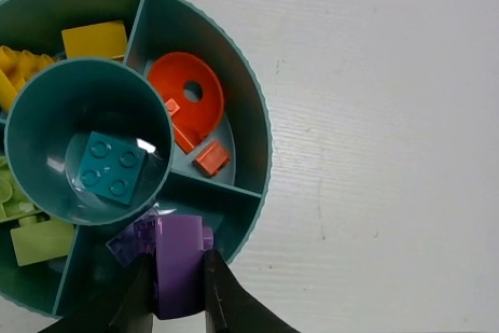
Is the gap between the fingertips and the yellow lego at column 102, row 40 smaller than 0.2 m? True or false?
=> True
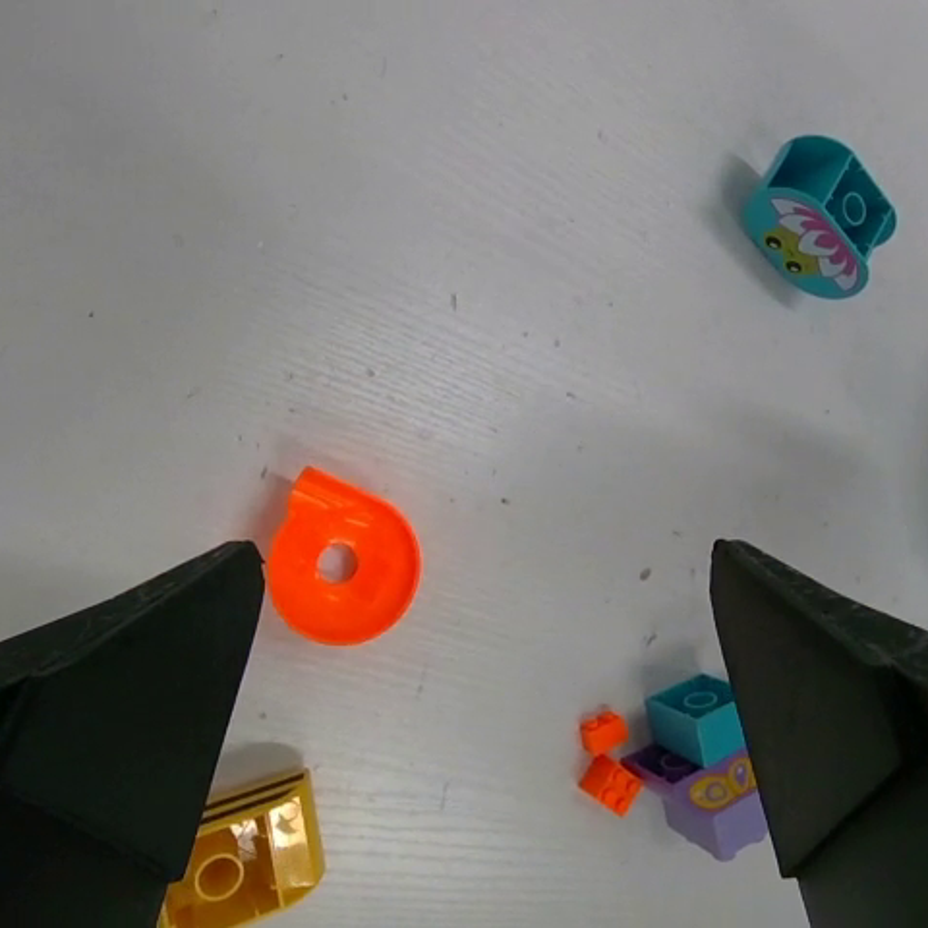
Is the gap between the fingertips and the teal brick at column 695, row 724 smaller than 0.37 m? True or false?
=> True
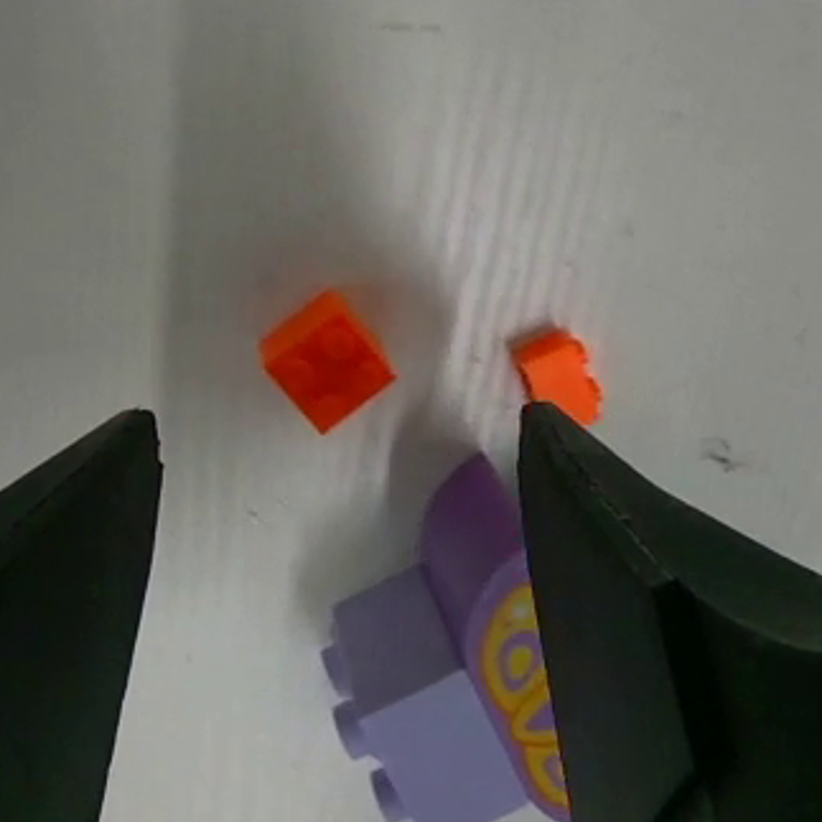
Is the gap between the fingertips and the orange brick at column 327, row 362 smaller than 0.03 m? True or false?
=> True
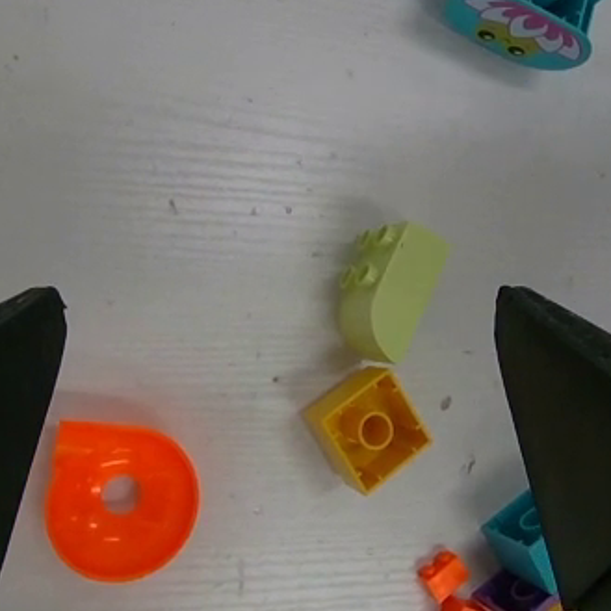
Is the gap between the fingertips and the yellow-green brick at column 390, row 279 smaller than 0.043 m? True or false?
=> False
